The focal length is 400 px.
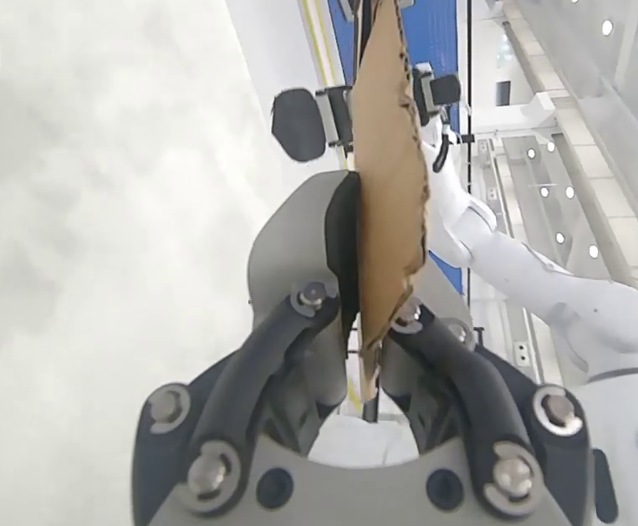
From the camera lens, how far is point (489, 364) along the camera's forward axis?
79 millimetres

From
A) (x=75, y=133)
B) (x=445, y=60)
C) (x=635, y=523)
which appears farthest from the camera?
(x=445, y=60)

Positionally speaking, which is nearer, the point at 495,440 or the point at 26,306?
the point at 495,440

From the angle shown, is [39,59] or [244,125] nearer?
[39,59]

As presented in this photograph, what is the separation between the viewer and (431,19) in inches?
102.44

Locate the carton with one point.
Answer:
(390, 135)

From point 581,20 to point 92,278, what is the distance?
6.87m

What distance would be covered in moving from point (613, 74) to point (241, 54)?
234.40 inches

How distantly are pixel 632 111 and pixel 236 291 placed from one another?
5.83m

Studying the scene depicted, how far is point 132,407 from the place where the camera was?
405mm

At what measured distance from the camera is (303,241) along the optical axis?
109 millimetres

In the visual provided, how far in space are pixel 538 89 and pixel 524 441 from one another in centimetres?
699.6

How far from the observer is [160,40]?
415 millimetres

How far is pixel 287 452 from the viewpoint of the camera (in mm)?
69

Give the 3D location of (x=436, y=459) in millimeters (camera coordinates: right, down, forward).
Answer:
(19, 31, 66)

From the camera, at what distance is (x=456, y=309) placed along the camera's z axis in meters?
0.09

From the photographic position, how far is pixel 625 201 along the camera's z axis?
4.64 metres

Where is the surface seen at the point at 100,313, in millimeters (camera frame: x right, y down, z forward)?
(-185, 42, 365)
